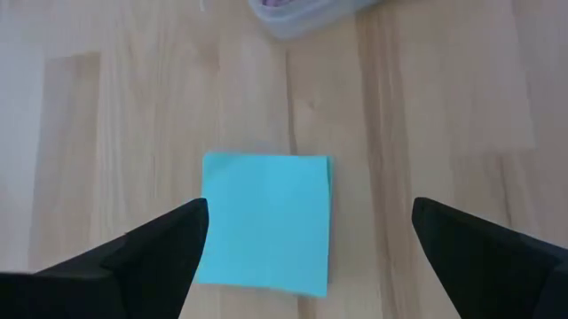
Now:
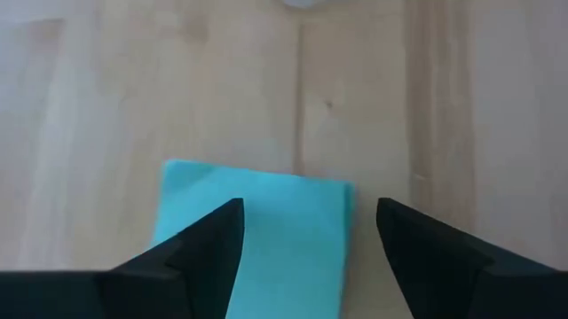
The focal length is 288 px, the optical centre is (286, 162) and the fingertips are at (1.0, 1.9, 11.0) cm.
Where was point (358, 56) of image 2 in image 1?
[328, 72]
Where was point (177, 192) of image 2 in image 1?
[215, 175]
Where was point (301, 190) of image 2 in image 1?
[298, 162]
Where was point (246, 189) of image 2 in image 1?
[259, 168]
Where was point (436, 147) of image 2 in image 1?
[383, 132]
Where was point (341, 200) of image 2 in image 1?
[325, 170]
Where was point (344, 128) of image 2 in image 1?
[323, 121]
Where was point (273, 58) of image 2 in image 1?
[269, 76]
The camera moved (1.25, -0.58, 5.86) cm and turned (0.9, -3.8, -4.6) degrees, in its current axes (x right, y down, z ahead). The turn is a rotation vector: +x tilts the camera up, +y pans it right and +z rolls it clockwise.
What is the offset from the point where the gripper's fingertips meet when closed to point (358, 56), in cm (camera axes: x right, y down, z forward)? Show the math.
Same point in image 1: (328, 72)
Lens distortion: small
Corrected for the turn = (328, 72) rotated by (-0.9, 3.8, 4.6) degrees = (354, 80)
Parallax in y = 80 - 56 = 24 px
Pixels from centre = 80 - 162 = -82 px
Depth = (focal length · move down - pixels from centre · move ahead) / parallax = (288 · (-0.58) - (-82) · 5.86) / 24 = (-167.04 - (-480.52)) / 24 = 313.48 / 24 = 13.1 cm
Right of the camera = (x - centre x) · depth / focal length = (358 - 286) · 13.1 / 288 = 3.3 cm
Down from the camera = (y - centre y) · depth / focal length = (56 - 162) · 13.1 / 288 = -4.8 cm
From the fingertips = (right, down, depth) - fingertips = (3.3, -4.8, 13.1) - (1.0, 1.9, 11.0) = (2.3, -6.7, 2.1) cm
If I closed now, would that point be between the fingertips? no
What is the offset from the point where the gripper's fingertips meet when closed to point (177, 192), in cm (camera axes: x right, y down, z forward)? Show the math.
Same point in image 1: (215, 175)
Lens distortion: small
Corrected for the turn = (215, 175) rotated by (-0.9, 3.8, 4.6) degrees = (234, 174)
Parallax in x = 234 - 177 = 57 px
Pixels from centre = 234 - 286 = -52 px
Depth = (focal length · move right - pixels from centre · move ahead) / parallax = (288 · 1.25 - (-52) · 5.86) / 57 = (360 - (-304.72)) / 57 = 664.72 / 57 = 11.7 cm
Right of the camera = (x - centre x) · depth / focal length = (177 - 286) · 11.7 / 288 = -4.4 cm
Down from the camera = (y - centre y) · depth / focal length = (192 - 162) · 11.7 / 288 = 1.2 cm
From the fingertips = (right, down, depth) - fingertips = (-4.4, 1.2, 11.7) - (1.0, 1.9, 11.0) = (-5.4, -0.7, 0.7) cm
If I closed now, would that point be between the fingertips? no
